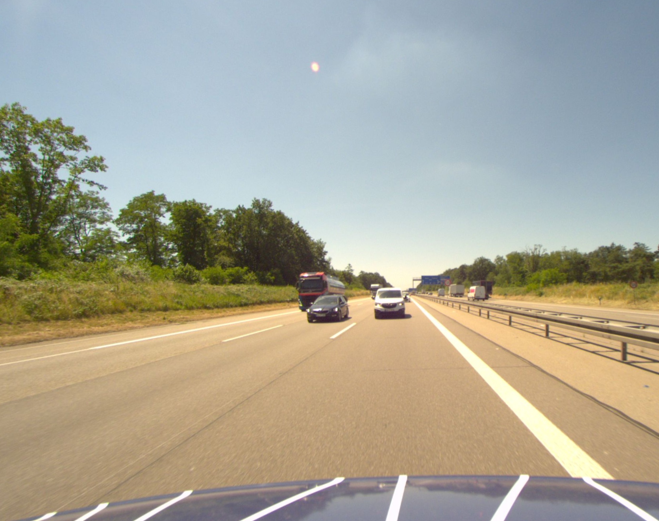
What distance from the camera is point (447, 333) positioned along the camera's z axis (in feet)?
41.8

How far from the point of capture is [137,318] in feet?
74.9

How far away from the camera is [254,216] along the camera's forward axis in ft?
234

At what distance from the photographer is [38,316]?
1869 centimetres

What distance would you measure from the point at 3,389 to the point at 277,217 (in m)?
67.6

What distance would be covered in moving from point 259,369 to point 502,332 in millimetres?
8741

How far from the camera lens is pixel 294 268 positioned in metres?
77.4

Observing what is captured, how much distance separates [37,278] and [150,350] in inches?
576

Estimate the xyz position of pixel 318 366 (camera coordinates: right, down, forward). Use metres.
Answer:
(-0.17, 2.43, 8.26)

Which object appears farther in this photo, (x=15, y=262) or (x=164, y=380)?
(x=15, y=262)

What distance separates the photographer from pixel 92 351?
13.5 metres

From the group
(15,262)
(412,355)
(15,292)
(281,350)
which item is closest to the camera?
(412,355)

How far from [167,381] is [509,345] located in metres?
8.51

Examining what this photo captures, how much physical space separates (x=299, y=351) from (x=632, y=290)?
4267cm

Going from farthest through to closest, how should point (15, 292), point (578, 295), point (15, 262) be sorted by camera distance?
point (578, 295)
point (15, 262)
point (15, 292)

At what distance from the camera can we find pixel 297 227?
83.8 meters

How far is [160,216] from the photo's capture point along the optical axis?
81.4 m

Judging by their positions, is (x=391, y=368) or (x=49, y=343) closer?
(x=391, y=368)

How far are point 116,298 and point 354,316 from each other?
1371 cm

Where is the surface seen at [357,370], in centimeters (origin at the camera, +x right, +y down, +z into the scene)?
(65, 236, 753)

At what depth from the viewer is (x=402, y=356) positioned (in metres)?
8.74

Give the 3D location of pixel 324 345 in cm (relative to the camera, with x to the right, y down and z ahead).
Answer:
(-6, 273, 1148)

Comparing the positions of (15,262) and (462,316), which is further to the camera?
(15,262)
